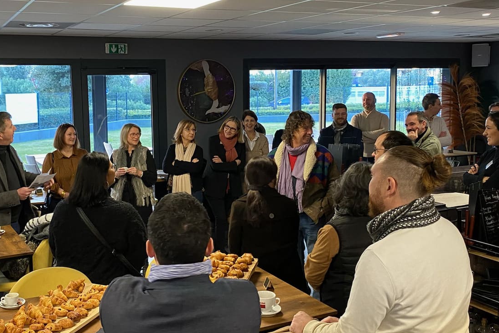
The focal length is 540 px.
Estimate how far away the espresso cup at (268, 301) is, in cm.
238.7
